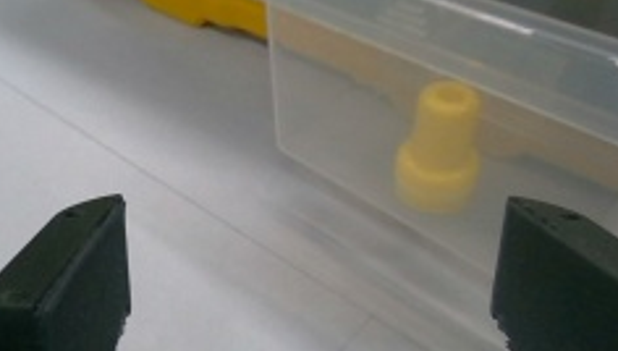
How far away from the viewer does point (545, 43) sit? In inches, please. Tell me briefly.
Estimated at 4.5 inches.
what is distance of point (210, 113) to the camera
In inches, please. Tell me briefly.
Approximately 10.8 inches.
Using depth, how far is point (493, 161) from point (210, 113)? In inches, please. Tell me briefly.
Best guess: 6.1 inches.
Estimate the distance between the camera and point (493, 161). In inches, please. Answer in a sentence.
Its depth is about 6.1 inches.
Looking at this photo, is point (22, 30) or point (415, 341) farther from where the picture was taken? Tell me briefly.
point (22, 30)
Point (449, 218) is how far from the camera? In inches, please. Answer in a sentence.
It's roughly 7.0 inches from the lens.
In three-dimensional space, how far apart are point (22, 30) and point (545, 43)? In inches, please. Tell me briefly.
Approximately 12.6 inches.
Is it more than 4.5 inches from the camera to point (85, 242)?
nope
